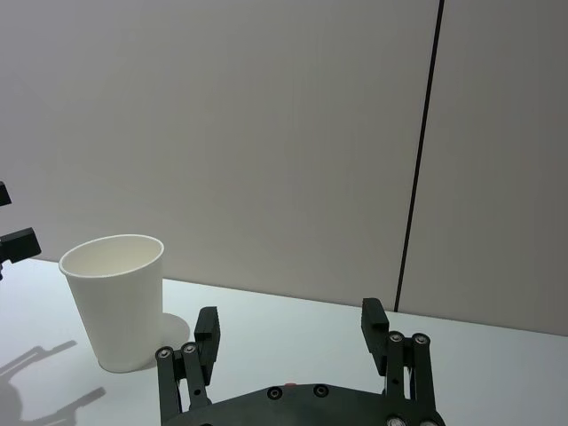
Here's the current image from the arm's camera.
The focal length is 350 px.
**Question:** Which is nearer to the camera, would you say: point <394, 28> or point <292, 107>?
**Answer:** Point <394, 28>

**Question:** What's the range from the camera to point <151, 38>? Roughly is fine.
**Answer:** About 38 centimeters

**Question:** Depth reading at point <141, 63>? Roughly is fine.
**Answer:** About 39 centimeters

